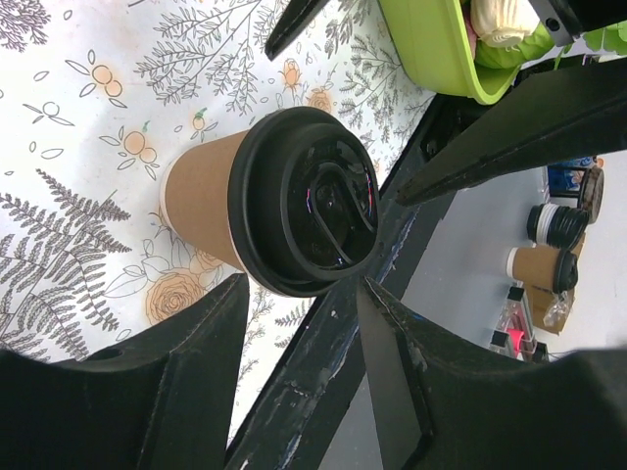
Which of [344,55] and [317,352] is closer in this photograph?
[344,55]

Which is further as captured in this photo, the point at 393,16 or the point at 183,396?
the point at 393,16

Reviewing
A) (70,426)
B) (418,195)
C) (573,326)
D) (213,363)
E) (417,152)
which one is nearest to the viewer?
(70,426)

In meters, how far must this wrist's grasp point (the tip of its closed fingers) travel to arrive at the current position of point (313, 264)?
0.018

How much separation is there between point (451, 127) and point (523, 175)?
1.232 feet

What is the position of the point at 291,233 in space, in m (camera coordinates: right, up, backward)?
(-0.006, 0.002, -0.153)

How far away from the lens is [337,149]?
174 millimetres

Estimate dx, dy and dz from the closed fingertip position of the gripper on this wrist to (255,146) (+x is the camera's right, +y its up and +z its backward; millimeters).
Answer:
(-19, 55, -6)

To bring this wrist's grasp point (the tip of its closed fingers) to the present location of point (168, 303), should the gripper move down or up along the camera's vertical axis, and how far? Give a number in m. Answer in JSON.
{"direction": "down", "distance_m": 0.022}

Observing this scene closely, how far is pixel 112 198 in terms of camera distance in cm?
20.9

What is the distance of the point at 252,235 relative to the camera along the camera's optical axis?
157 mm

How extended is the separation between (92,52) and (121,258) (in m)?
0.108

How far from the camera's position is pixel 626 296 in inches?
81.43

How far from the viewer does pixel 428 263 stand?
498mm

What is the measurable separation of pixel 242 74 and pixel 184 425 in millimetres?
237

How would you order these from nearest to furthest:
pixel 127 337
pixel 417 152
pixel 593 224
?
pixel 127 337, pixel 417 152, pixel 593 224

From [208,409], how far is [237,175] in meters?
0.091

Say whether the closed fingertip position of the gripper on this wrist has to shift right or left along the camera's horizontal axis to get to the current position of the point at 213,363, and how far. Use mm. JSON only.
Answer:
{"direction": "left", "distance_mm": 21}

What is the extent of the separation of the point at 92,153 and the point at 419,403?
0.653 feet

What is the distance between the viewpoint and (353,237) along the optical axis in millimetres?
188

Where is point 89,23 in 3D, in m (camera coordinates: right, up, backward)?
(-0.108, 0.107, -0.190)

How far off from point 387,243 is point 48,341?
320 millimetres

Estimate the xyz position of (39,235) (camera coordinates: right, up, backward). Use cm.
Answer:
(-13.0, 0.1, -18.6)

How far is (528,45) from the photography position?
0.364 m

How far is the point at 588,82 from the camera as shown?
0.117 metres

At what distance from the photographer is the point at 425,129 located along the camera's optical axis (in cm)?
44.6

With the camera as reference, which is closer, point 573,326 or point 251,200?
point 251,200
